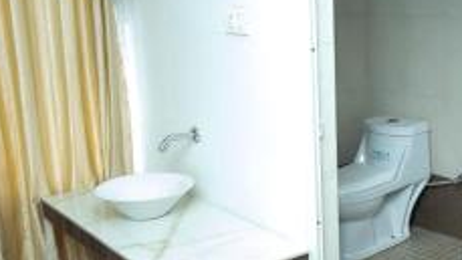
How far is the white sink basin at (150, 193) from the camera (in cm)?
266.8
